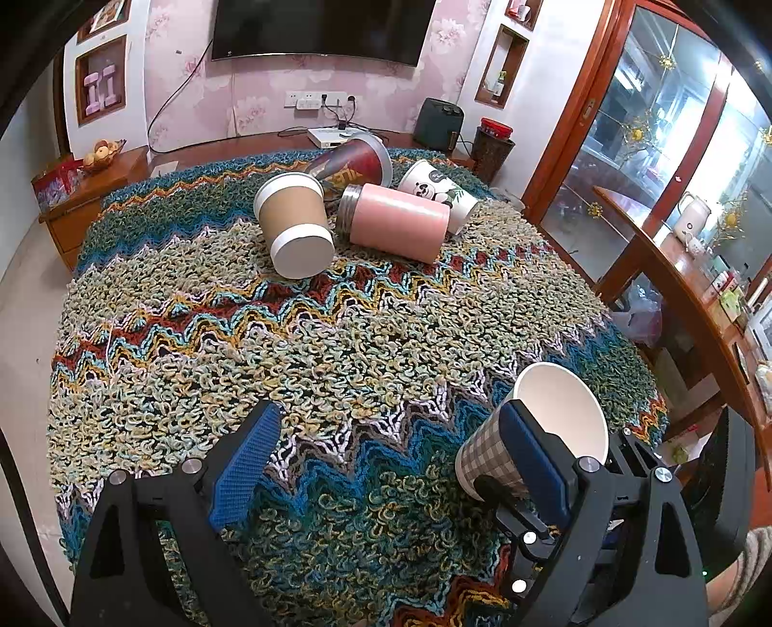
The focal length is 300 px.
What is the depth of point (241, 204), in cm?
31.4
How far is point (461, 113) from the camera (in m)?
1.33
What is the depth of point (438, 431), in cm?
20.1
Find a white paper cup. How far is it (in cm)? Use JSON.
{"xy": [424, 181], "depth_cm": 31.2}
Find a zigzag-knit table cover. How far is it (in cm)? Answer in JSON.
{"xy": [387, 358], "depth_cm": 22.8}
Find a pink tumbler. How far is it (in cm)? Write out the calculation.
Position in the image: (381, 218)
Endpoints: (338, 207), (444, 235)
Size in the image = √((444 - 338)² + (235 - 207)²) = 110 px
True size ≈ 10.2 cm
Depth = focal length · true size / size in the image = 300 · 10.2 / 110 = 27.8 cm
